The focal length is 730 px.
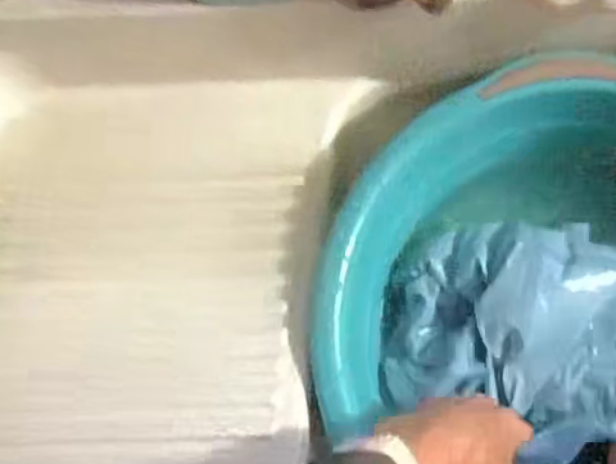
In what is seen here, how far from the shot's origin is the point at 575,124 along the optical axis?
1.815 feet

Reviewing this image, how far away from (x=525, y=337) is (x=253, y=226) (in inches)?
10.83

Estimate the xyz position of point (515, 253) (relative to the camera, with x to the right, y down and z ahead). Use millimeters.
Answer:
(158, 17, 534)

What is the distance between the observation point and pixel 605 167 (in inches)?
21.83

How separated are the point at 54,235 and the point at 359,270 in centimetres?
27.9

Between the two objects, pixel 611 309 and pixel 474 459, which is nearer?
pixel 474 459

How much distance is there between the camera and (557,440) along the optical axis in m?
0.55

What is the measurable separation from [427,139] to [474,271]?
0.360 feet

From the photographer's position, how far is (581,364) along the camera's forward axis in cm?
53.8

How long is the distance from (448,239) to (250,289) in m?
0.18

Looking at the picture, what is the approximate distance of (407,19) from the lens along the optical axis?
0.59 m

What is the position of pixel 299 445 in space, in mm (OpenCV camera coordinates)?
(-2, 142, 508)

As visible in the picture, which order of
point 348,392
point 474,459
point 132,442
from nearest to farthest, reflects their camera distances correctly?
point 474,459
point 348,392
point 132,442

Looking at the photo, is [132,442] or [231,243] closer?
[132,442]

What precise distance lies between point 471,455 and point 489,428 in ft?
0.09

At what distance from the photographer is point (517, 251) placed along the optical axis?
534 mm

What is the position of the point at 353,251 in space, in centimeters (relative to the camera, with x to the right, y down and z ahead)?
(3.7, 1.4, 54.6)

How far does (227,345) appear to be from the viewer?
2.111ft

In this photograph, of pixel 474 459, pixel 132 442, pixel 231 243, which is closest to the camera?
pixel 474 459

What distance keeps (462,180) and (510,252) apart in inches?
3.08

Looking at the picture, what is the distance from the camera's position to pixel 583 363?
0.54m

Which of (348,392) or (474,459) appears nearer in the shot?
(474,459)

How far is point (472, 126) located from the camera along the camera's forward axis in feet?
1.85
